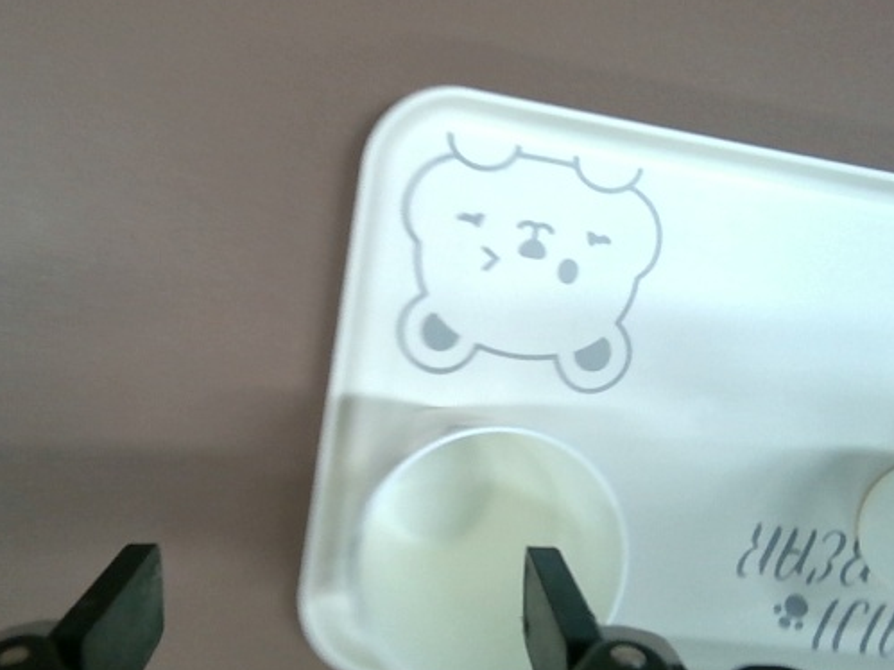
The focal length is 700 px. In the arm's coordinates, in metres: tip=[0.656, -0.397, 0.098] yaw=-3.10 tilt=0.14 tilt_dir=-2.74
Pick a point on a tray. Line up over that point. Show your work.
Tray: at (663, 343)
Where the gripper would land: (325, 488)
Offset right in the image ≈ 0.134 m
Offset up in the image ≈ 0.050 m
Image right, in the arm's axes = (cos(yaw), sin(yaw)) = (cos(-3.10), sin(-3.10)) = (-0.999, -0.042)
Image up, in the arm's axes = (-sin(yaw), cos(yaw)) = (0.042, -0.999)
Move = offset right × image right + offset up × image up = 0.134 × (-0.999, -0.042) + 0.050 × (0.042, -0.999) = (-0.132, -0.056) m
Target = tip + move = (0.656, -0.397) + (-0.132, -0.056) = (0.524, -0.453) m
Distance to move = √((-0.132)² + (-0.056)²) = 0.143 m
Lined up already (within 0.02 m)? 0.143 ≥ 0.02, so no
